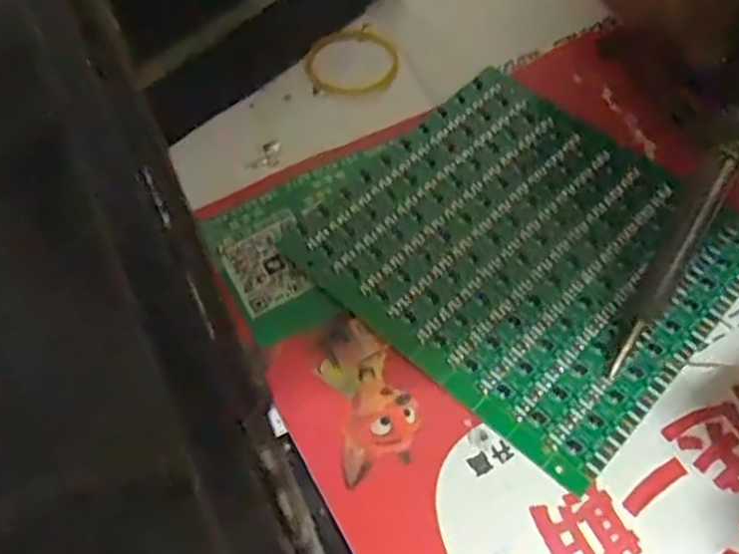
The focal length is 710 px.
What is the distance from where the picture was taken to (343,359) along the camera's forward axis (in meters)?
0.182

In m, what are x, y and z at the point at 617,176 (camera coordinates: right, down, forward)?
(0.071, -0.029, 0.206)

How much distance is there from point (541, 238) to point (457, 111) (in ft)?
0.167

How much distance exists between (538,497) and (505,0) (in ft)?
0.584

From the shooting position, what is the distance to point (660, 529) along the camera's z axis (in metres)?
0.157

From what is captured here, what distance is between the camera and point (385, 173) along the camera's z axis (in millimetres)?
208

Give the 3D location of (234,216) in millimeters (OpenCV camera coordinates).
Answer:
(-39, -17, 205)

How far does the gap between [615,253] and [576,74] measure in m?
0.069

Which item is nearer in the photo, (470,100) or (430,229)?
(430,229)

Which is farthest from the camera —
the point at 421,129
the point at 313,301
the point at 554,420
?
the point at 421,129

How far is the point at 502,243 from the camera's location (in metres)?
0.195

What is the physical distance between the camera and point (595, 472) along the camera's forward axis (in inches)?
6.37

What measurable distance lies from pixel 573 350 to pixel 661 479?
35 mm

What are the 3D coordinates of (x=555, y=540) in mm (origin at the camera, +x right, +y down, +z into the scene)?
(40, 57, 155)

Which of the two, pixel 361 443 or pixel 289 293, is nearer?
pixel 361 443

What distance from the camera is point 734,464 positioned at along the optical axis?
0.541ft

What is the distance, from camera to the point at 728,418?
17.1 cm

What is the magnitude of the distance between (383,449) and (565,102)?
12.5cm

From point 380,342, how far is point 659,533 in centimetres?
7.7

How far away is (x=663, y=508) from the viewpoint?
16.0 cm

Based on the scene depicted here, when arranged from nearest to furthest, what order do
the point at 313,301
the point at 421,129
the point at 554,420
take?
1. the point at 554,420
2. the point at 313,301
3. the point at 421,129

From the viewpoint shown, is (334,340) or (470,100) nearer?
(334,340)

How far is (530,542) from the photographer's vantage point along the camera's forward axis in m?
0.154
